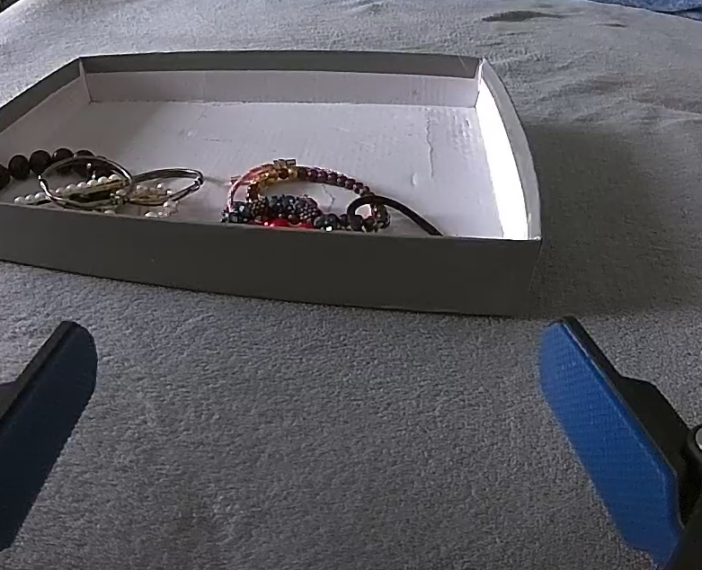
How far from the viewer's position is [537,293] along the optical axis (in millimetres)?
220

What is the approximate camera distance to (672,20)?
614 millimetres

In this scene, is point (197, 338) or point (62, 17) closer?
point (197, 338)

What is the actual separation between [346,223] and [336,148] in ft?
0.277

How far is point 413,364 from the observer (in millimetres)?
193

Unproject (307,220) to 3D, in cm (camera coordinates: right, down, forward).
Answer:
(-1.8, -2.7, 23.6)

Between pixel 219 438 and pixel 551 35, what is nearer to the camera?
pixel 219 438

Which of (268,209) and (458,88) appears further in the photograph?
(458,88)

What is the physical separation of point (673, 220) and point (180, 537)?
0.869ft

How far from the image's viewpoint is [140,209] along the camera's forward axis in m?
0.248

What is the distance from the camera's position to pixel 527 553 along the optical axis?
13.8cm

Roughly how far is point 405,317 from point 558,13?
1.875 ft

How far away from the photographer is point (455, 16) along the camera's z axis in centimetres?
54.2

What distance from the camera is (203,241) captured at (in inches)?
7.78

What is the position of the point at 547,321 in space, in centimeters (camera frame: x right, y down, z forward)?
(7.7, 1.6, 20.8)

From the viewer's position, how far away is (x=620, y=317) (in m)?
0.206

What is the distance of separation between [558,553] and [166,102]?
356mm

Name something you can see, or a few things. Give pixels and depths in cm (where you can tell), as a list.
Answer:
- black bead bracelet [23, 166]
- shallow grey box [230, 261]: 20.3 cm
